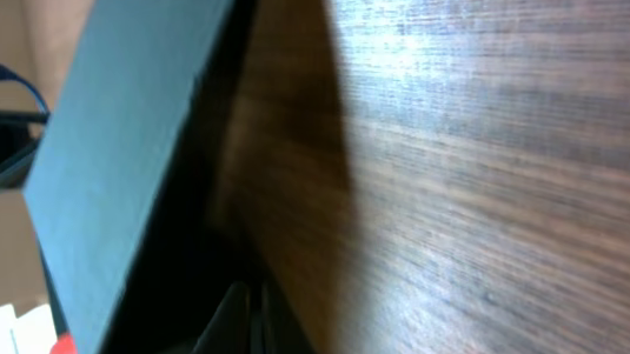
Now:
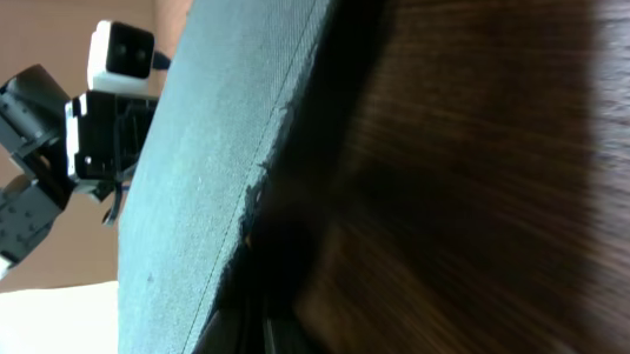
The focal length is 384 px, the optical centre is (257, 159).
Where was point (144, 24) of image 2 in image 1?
[13, 22]
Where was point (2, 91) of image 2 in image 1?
out of view
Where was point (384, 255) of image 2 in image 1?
[255, 135]
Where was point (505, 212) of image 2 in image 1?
[312, 67]
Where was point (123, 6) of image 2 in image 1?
out of view
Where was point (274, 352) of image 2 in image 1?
on the gripper
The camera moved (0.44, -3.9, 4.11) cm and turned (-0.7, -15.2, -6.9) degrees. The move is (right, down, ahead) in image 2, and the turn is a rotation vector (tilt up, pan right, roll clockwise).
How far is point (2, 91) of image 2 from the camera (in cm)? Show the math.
In image 1: out of view, so can't triangulate
Depth by eye ≈ 32.3 cm
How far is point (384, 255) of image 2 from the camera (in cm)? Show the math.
In image 1: (255, 135)
Lens distortion: small
Corrected for the turn = (255, 135) rotated by (0.7, 15.2, 6.9) degrees = (362, 136)
Shift in y = 136 - 255 = -119 px
Pixels from centre = 136 - 159 = -23 px
Depth = (focal length · move down - pixels from centre · move ahead) / shift = (384 · (-3.9) - (-23) · 4.11) / (-119) = (-1497.6 - (-94.53)) / (-119) = -1403.07 / (-119) = 11.8 cm
